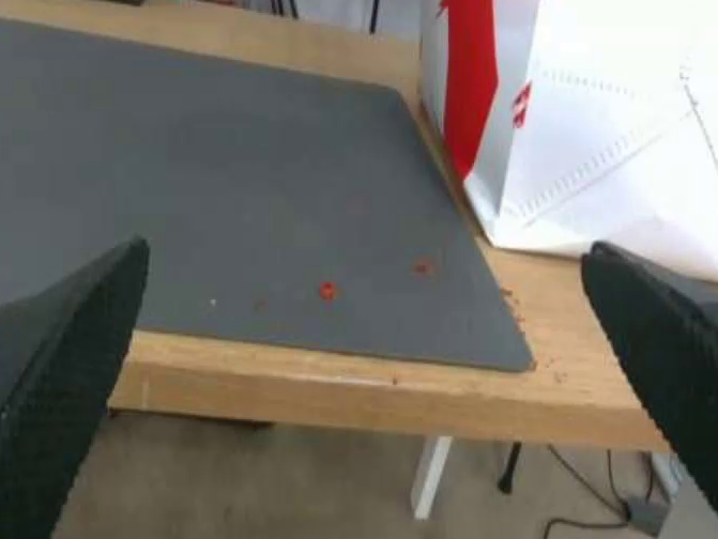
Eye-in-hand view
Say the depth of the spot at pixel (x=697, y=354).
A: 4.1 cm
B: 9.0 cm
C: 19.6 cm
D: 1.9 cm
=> B
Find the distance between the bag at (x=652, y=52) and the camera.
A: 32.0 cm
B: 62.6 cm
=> A
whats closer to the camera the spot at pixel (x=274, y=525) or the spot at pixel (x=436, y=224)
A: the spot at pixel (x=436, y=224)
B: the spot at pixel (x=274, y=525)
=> A
